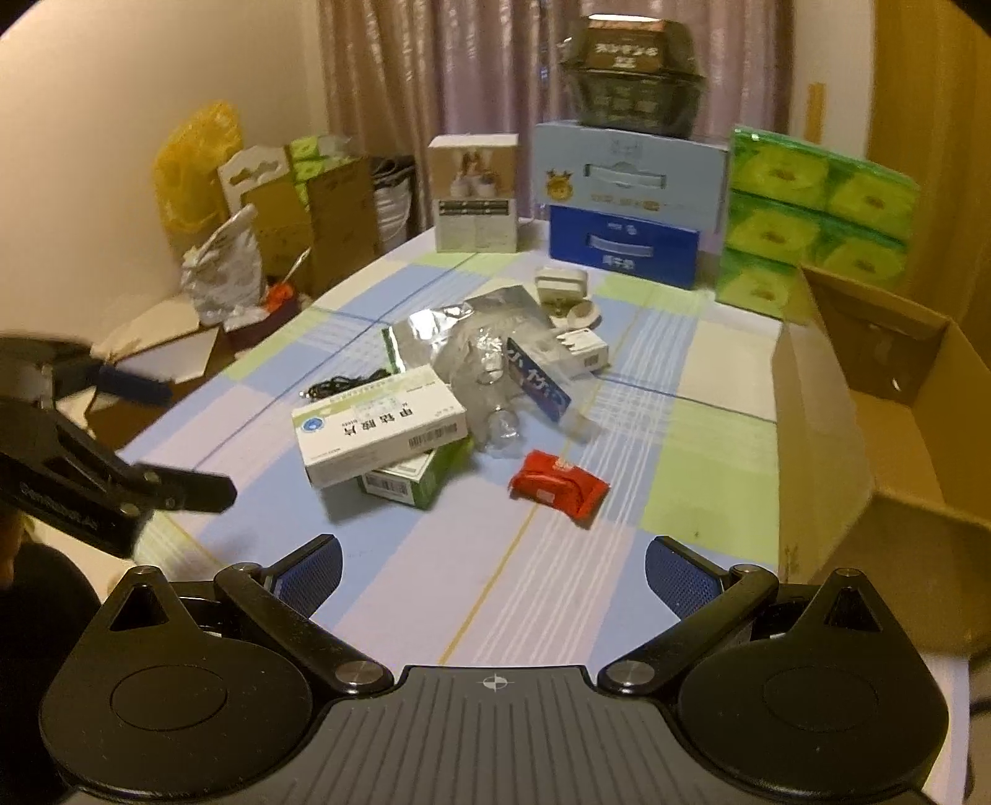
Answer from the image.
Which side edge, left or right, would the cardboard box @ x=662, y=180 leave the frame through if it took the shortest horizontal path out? right
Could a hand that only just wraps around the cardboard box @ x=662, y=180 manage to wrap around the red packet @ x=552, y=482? yes
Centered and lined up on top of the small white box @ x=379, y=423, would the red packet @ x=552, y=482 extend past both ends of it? no
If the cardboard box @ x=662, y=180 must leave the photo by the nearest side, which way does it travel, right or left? right
